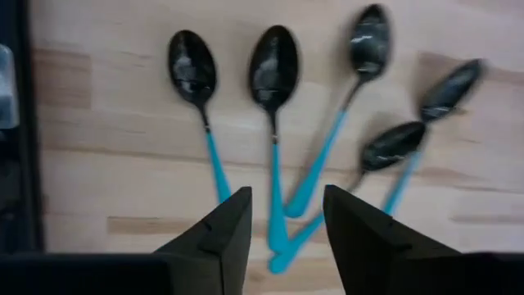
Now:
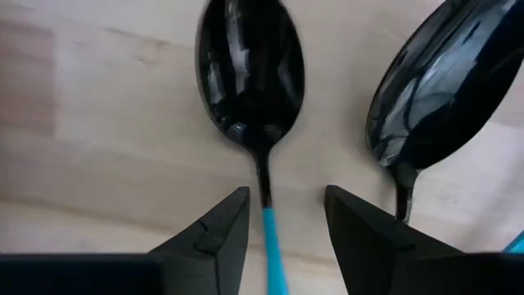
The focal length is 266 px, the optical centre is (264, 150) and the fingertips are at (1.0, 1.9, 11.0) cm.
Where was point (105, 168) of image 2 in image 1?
[122, 123]
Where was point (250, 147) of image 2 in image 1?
[195, 102]
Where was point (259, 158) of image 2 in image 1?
[200, 109]
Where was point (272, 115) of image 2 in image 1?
[203, 85]
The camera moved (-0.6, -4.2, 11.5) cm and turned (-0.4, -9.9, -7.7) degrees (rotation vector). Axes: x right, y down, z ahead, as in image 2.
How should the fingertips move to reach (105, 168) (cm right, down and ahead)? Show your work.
Match in image 1: (122, 123)
Lens distortion: small
With the camera's turn undone = (122, 123) rotated by (0.4, 9.9, 7.7) degrees = (181, 109)
Disparity in x = 181 − 105 = 76 px
Pixels from centre = 181 − 264 = -83 px
Depth = (focal length × move right − pixels from centre × move ahead) ÷ disparity = (266 × (-0.6) − (-83) × 11.5) ÷ 76 = (-159.6 − (-954.5)) ÷ 76 = 794.9 ÷ 76 = 10.5 cm
Right of the camera = (x − centre x) × depth ÷ focal length = (105 − 264) × 10.5 ÷ 266 = -6.3 cm
Down from the camera = (y − centre y) × depth ÷ focal length = (168 − 150) × 10.5 ÷ 266 = 0.7 cm
From the fingertips = (right, down, depth) − fingertips = (-6.3, 0.7, 10.5) − (1.0, 1.9, 11.0) = (-7.3, -1.2, -0.5) cm
Would closing now pinch that exact spot? no
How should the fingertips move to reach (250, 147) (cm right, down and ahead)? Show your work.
Match in image 1: (195, 102)
Lens distortion: small
With the camera's turn undone = (195, 102) rotated by (0.4, 9.9, 7.7) degrees = (249, 96)
Disparity in y = 96 − 147 = -51 px
Pixels from centre = 96 − 150 = -54 px
Depth = (focal length × move down − pixels from centre × move ahead) ÷ disparity = (266 × (-4.2) − (-54) × 11.5) ÷ (-51) = (-1117.2 − (-621)) ÷ (-51) = -496.2 ÷ (-51) = 9.7 cm
Right of the camera = (x − centre x) × depth ÷ focal length = (250 − 264) × 9.7 ÷ 266 = -0.5 cm
Down from the camera = (y − centre y) × depth ÷ focal length = (147 − 150) × 9.7 ÷ 266 = -0.1 cm
From the fingertips = (right, down, depth) − fingertips = (-0.5, -0.1, 9.7) − (1.0, 1.9, 11.0) = (-1.5, -2.0, -1.3) cm
Would closing now pinch that exact spot? no
